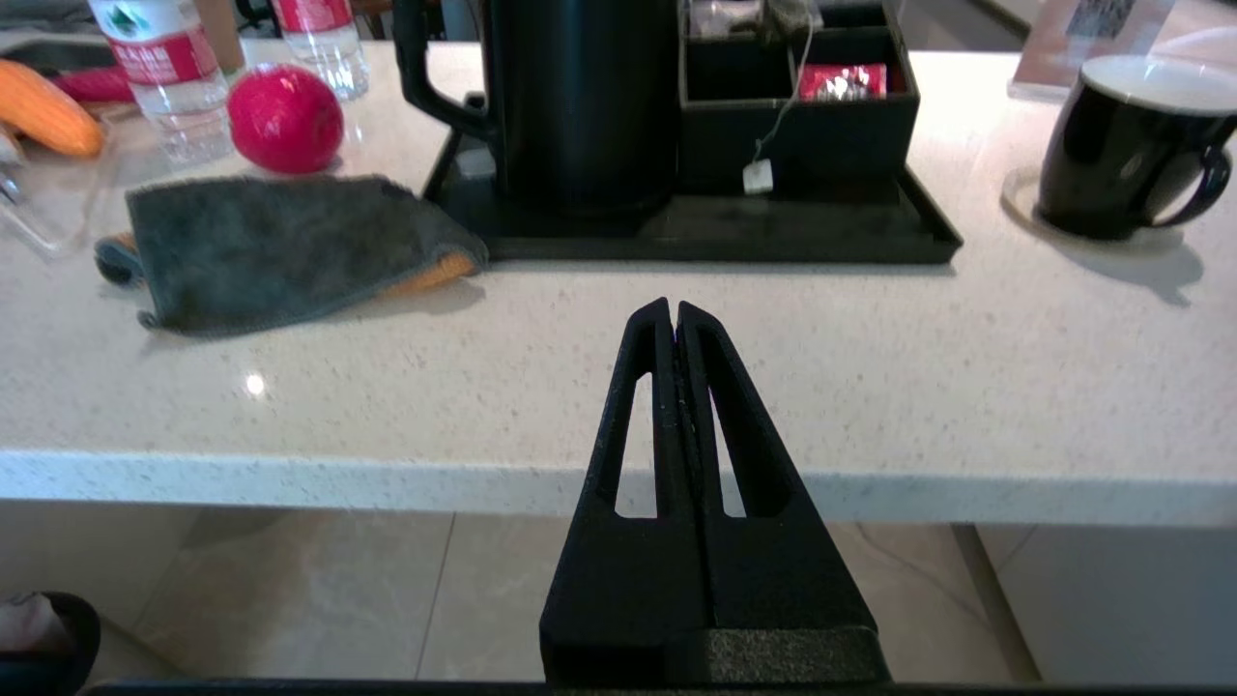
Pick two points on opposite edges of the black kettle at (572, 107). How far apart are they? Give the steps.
Physical size ≈ 17.4 cm
Opposite edges: (417, 107), (677, 107)
Size in the image = 677 - 417 = 260 px
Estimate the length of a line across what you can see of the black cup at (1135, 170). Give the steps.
Physical size ≈ 11.5 cm
Opposite edges: (1126, 238), (1152, 57)
Size in the image = sqrt((1152 - 1126)^2 + (238 - 57)^2) = 183 px
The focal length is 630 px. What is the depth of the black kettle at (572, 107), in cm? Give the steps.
Distance from the camera = focal length * physical size / size in the image = 630 * 17.4 / 260 = 42.2 cm
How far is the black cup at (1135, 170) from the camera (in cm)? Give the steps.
Distance from the camera = focal length * physical size / size in the image = 630 * 11.5 / 183 = 39.6 cm
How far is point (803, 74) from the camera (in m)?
0.483
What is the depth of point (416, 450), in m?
0.296
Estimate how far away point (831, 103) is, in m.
0.424
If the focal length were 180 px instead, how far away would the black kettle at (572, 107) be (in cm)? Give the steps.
Distance from the camera = focal length * physical size / size in the image = 180 * 17.4 / 260 = 12.0 cm
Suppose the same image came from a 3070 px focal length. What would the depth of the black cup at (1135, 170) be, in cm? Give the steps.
Distance from the camera = focal length * physical size / size in the image = 3070 * 11.5 / 183 = 192.9 cm
